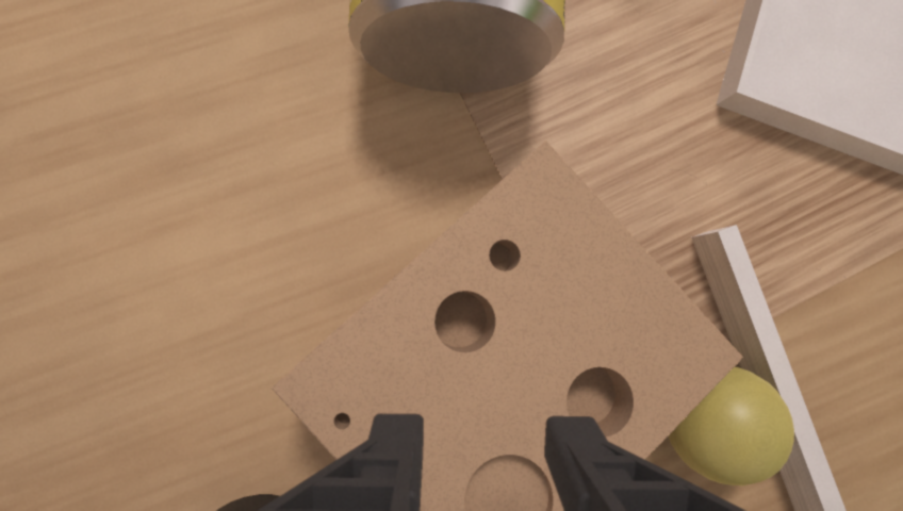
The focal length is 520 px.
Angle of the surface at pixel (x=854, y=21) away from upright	90°
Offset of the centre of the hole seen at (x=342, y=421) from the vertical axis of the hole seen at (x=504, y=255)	7.0 centimeters
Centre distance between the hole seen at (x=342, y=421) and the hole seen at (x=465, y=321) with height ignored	4.7 centimeters
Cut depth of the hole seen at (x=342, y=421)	0.7 centimeters
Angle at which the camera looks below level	83°
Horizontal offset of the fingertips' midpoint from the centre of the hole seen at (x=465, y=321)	2.0 centimeters
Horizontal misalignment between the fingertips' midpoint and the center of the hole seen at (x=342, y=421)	3.5 centimeters
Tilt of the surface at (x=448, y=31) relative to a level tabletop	90°
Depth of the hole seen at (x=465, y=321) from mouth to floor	1.8 centimeters
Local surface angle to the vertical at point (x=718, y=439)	52°
